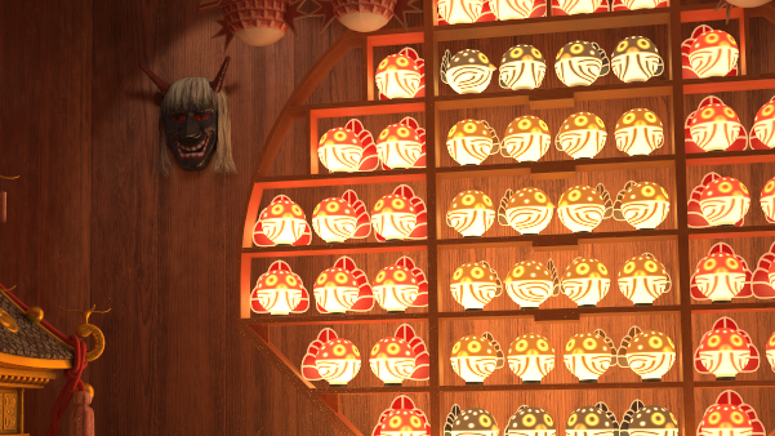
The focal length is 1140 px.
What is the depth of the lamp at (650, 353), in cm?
332.6
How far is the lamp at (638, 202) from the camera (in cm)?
336.6
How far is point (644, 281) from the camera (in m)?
3.28
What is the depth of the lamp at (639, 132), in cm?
338.4
